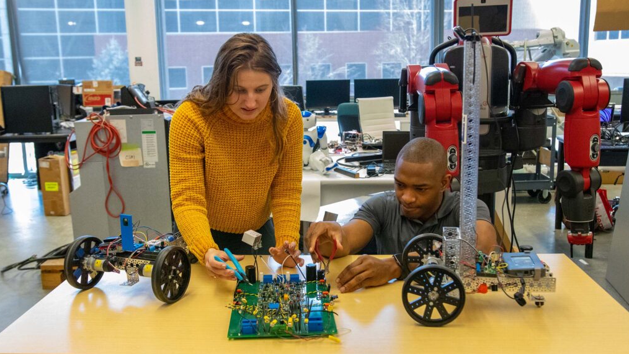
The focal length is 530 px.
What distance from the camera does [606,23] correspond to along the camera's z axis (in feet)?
6.90

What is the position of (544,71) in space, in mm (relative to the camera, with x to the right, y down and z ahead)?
(781, -357, 1787)

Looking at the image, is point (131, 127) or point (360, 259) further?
point (131, 127)

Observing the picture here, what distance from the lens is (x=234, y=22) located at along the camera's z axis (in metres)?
6.92

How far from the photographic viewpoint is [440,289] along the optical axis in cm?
114

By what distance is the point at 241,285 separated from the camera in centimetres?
134

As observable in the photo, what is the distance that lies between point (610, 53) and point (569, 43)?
2.69m

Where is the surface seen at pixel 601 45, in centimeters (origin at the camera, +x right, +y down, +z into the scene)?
(345, -158, 633)

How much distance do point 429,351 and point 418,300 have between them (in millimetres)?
132

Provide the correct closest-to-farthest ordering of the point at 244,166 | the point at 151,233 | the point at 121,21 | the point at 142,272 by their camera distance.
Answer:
the point at 142,272 < the point at 244,166 < the point at 151,233 < the point at 121,21

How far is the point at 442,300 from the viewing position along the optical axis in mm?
1147

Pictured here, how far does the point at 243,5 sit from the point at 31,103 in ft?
10.1

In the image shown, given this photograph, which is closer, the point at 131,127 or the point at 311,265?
the point at 311,265

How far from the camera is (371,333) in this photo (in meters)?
1.13

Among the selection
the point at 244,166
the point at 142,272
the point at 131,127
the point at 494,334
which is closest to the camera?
the point at 494,334

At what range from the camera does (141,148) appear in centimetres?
314

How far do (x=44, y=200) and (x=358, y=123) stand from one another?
2.86 metres

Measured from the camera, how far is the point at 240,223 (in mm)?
1737

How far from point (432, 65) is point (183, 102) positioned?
0.86m

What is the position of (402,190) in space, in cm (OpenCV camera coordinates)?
(26, 4, 156)

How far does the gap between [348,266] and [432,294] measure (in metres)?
0.28

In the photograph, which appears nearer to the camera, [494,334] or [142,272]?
[494,334]

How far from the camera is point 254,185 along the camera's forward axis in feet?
5.45
